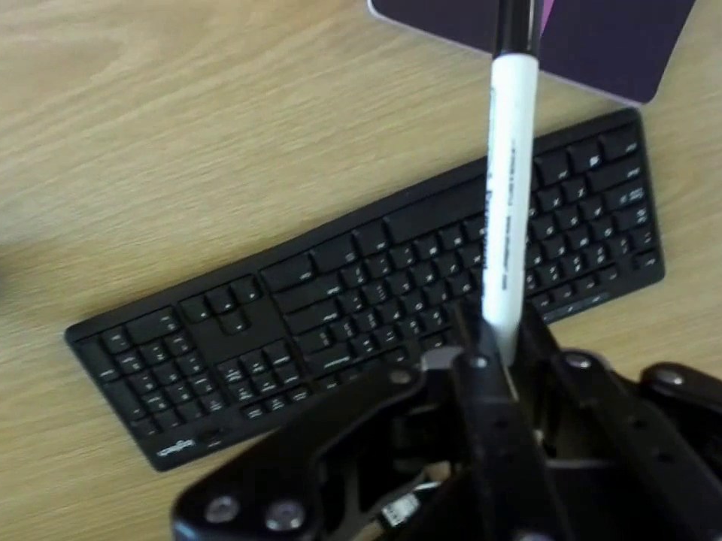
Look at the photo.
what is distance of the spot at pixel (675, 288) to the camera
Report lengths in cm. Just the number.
44.5
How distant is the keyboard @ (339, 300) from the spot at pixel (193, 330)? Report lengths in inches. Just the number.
4.2
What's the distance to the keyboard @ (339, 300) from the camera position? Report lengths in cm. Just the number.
40.8
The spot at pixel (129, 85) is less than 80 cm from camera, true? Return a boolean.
True
